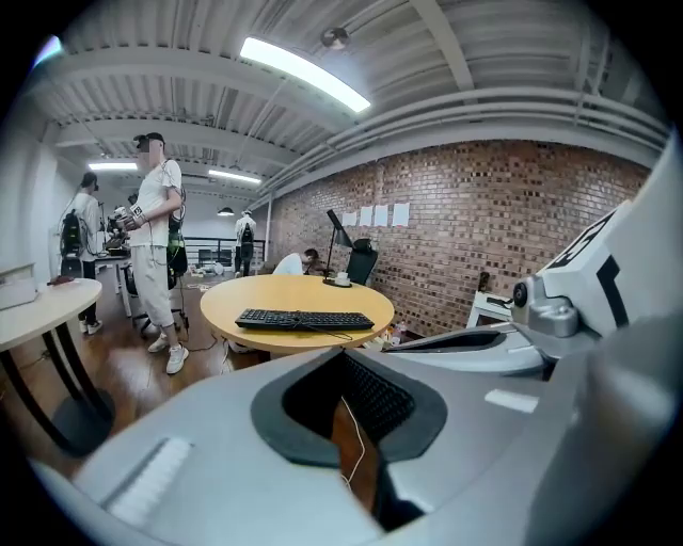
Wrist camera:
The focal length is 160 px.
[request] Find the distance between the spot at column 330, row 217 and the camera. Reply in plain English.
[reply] It's roughly 1.09 m from the lens.
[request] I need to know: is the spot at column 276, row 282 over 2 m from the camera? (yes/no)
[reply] no
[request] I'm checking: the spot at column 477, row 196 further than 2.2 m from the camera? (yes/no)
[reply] no
